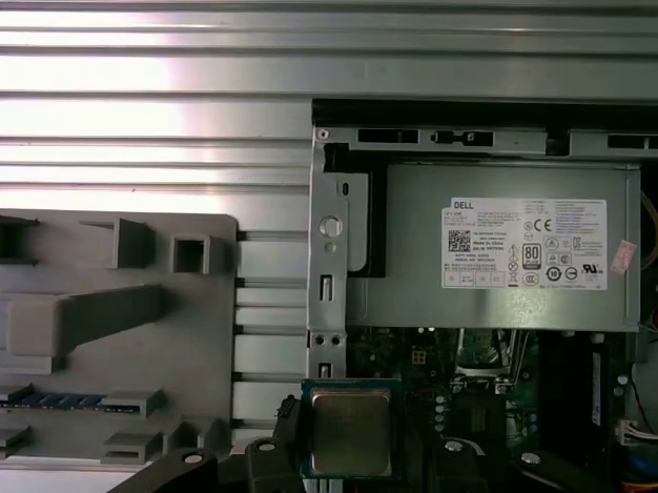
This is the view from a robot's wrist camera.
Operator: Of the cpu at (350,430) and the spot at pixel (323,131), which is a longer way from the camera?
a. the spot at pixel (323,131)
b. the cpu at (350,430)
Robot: a
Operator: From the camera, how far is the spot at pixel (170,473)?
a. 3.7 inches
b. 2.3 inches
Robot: a
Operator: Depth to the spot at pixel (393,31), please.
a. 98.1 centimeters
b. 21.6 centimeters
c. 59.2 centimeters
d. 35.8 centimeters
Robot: d
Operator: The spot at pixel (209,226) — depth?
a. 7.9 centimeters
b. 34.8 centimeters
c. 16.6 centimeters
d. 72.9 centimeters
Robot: b
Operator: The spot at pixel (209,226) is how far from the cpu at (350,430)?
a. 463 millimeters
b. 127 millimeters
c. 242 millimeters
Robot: c
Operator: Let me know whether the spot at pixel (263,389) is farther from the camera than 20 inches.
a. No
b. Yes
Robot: a
